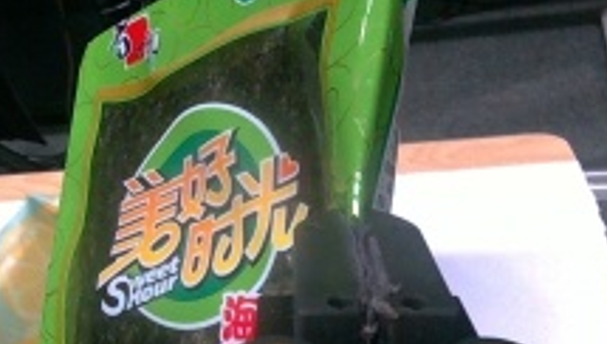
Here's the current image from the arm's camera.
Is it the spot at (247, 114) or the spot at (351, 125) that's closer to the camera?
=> The spot at (351, 125)
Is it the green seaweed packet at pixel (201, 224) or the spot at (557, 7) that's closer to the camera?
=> The green seaweed packet at pixel (201, 224)
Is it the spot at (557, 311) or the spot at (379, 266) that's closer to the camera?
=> The spot at (379, 266)
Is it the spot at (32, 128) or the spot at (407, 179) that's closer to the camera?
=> The spot at (407, 179)
